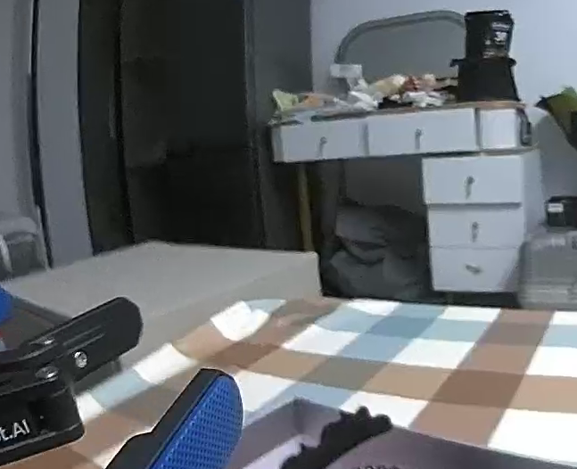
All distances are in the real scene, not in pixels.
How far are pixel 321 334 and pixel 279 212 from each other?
1682 millimetres

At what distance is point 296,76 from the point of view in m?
2.378

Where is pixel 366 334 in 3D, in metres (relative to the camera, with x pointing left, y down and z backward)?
(-0.081, 0.108, -0.582)

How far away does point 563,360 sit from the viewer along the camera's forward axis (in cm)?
43.1

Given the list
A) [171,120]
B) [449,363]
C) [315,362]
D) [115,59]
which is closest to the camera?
[449,363]

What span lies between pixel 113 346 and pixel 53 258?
3.388 meters

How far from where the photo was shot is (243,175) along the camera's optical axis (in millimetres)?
2203

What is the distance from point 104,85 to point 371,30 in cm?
143.3

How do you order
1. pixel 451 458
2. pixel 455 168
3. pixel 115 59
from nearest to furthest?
pixel 451 458
pixel 455 168
pixel 115 59

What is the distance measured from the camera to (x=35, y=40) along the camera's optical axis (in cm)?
304.9

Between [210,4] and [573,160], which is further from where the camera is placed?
[210,4]

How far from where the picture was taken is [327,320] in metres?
0.634

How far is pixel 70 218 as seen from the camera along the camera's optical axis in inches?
121.30

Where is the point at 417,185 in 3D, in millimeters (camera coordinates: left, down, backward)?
(-534, -202, -2230)

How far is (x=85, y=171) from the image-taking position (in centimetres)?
294.2

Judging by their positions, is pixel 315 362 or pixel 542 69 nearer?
pixel 315 362

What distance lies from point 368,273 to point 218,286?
146.2cm

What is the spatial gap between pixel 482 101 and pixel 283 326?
4.503 ft

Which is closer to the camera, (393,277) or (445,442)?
(445,442)

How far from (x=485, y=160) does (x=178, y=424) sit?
1729mm

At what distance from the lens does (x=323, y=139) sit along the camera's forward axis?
199.8 cm

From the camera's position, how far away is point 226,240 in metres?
2.332

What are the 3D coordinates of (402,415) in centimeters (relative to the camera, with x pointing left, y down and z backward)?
(-8.1, 13.8, -39.8)
